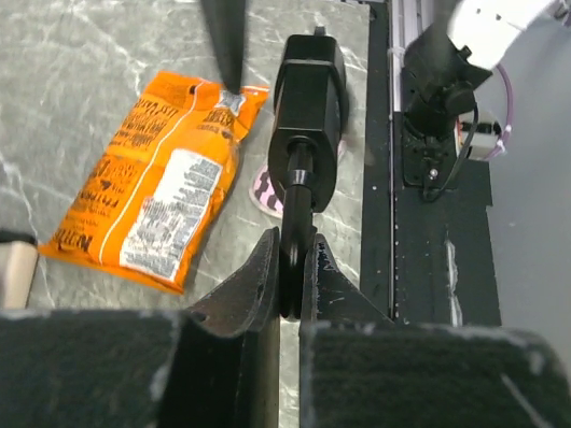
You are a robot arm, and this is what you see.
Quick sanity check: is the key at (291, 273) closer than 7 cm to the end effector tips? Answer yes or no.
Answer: Yes
